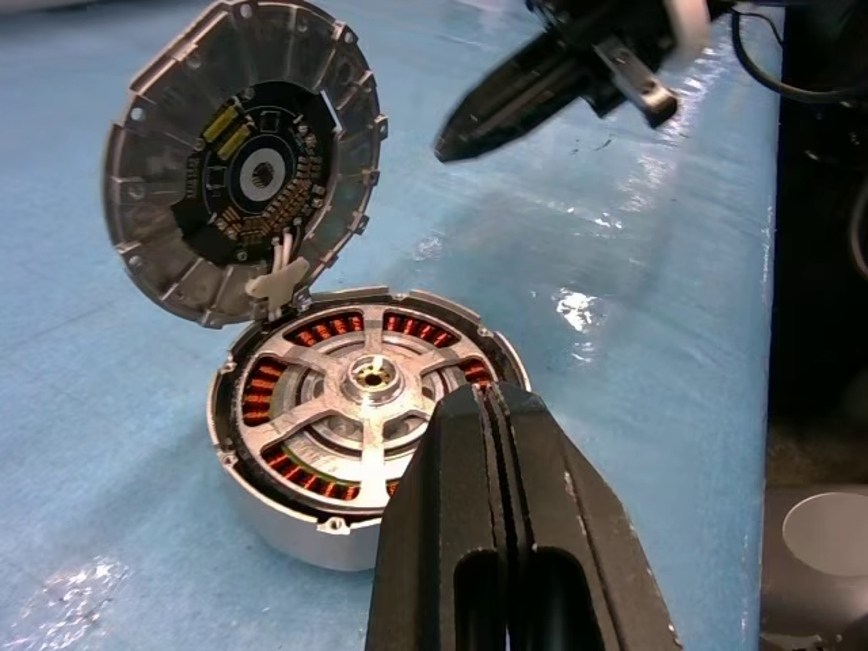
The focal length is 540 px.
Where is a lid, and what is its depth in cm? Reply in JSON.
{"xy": [242, 149], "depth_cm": 14.4}
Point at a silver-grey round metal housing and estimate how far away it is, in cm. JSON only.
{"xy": [320, 412], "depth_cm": 14.9}
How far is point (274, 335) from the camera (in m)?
0.17
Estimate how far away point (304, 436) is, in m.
0.15
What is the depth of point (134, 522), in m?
0.16
